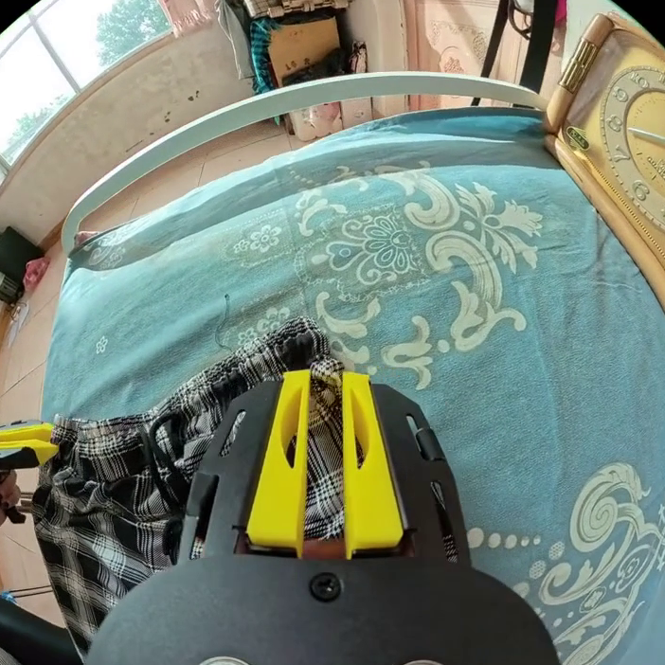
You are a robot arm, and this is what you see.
(1) Report the depth value at point <403, 368>. Round it. Reply in plain English.
Solution: Point <403, 368> sits about 0.20 m away.
(2) What's the camera's distance to point <476, 308>? Round it. Reply in plain English.
Solution: 0.21 m or so.
(3) is point <192, 327> further away than 0.5 m from cam
True or false?
Solution: false
(4) Camera-wise, point <418, 359> or point <222, 296>, which is closer? Reply in plain English.
Solution: Pretty sure it's point <418, 359>.
